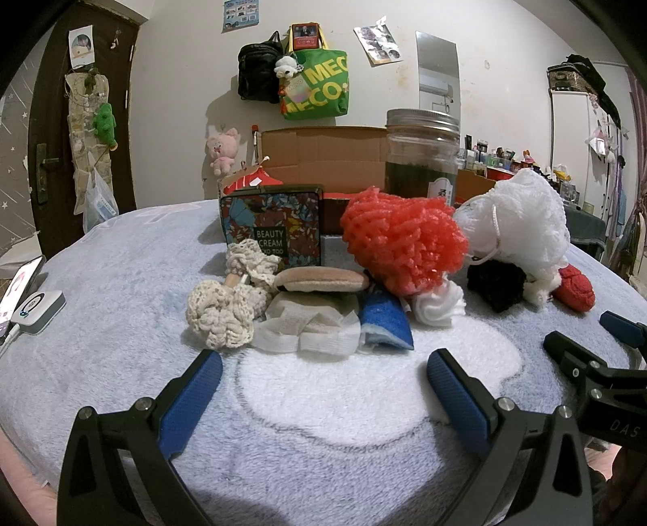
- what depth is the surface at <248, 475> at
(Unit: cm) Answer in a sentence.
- The estimated depth of the surface at <248, 475> from the camera is 6 cm.
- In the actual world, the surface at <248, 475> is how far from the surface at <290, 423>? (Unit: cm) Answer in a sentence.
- The 3D distance between the surface at <248, 475> and the surface at <290, 423> comes to 3 cm.
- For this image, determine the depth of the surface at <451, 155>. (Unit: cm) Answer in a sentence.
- The surface at <451, 155> sits 14 cm from the camera.
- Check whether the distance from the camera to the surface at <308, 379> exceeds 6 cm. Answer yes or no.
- yes
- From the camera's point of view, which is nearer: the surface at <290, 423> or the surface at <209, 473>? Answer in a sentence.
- Looking at the surface at <290, 423> and the surface at <209, 473>, the camera sits closer to the surface at <209, 473>.
